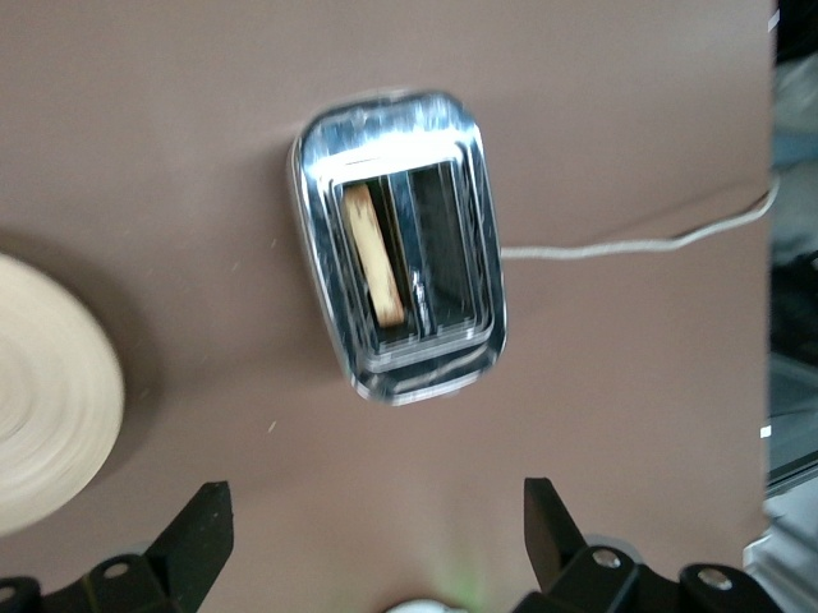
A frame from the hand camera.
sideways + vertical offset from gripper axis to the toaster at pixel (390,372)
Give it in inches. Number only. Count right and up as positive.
-0.2, -0.9
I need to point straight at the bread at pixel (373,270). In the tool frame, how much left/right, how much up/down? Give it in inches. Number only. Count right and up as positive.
-0.7, 2.5
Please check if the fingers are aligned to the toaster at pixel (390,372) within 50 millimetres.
yes
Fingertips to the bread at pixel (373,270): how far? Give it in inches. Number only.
9.8
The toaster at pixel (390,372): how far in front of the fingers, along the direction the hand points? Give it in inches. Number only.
10.0
